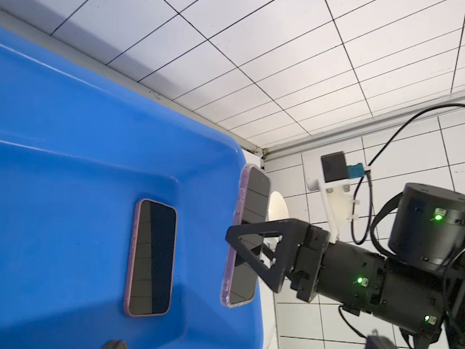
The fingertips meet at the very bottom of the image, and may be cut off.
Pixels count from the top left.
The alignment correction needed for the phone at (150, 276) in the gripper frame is 118 mm left and 193 mm down.
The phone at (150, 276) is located 327 mm from the end effector's fingertips.
